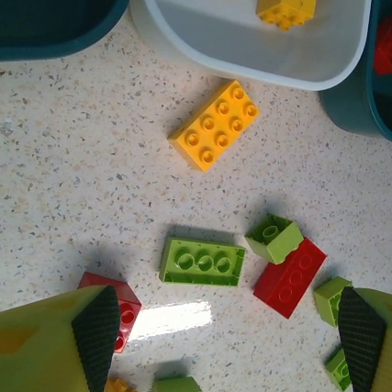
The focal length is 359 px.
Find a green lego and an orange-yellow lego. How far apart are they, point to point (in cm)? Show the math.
Green lego: at (202, 262), depth ≈ 27.2 cm
Orange-yellow lego: at (216, 125), depth ≈ 25.2 cm
Difference in the image plane ≈ 10.2 cm
Depth difference = 27.2 - 25.2 = 2.0 cm
Distance = sqrt(difference in the image plane^2 + depth difference^2) = sqrt(10.2^2 + 2.0^2) = 10.4 cm
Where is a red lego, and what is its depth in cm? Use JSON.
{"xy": [290, 278], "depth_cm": 29.5}
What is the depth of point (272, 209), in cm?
30.6
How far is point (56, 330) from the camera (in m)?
0.066
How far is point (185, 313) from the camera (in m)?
0.276
